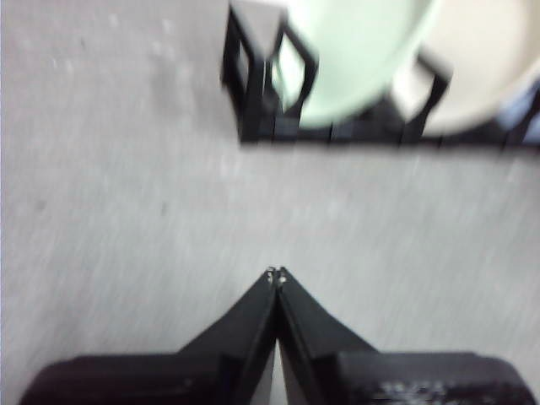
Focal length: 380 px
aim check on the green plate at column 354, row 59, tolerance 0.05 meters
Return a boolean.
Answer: False
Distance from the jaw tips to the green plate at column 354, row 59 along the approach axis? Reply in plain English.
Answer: To be level with the green plate at column 354, row 59, the gripper must still advance 0.255 meters.
